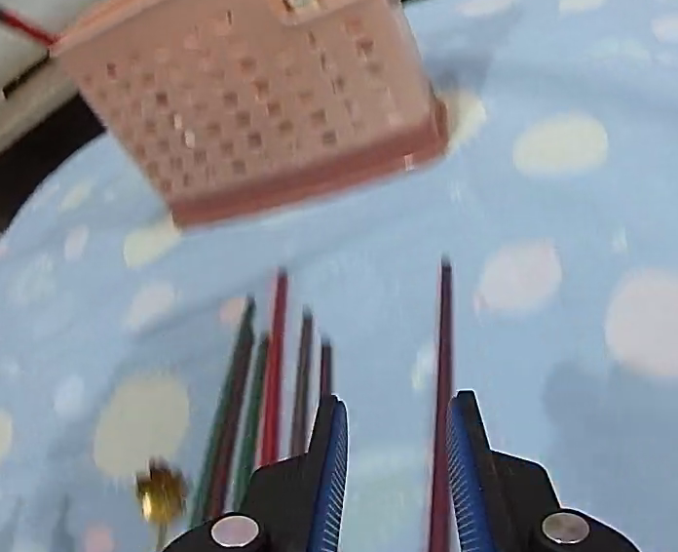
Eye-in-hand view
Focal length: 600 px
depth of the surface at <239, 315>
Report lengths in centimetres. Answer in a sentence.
The camera sees the surface at <239, 315> at a depth of 30.5 centimetres.
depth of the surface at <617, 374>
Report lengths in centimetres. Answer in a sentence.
The camera sees the surface at <617, 374> at a depth of 19.9 centimetres.
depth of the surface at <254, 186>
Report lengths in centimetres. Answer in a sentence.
The camera sees the surface at <254, 186> at a depth of 34.7 centimetres.
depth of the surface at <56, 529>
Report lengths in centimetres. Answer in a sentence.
The camera sees the surface at <56, 529> at a depth of 26.2 centimetres.
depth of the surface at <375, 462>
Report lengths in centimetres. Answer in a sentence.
The camera sees the surface at <375, 462> at a depth of 21.9 centimetres.
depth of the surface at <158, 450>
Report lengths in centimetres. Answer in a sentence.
The camera sees the surface at <158, 450> at a depth of 26.9 centimetres.
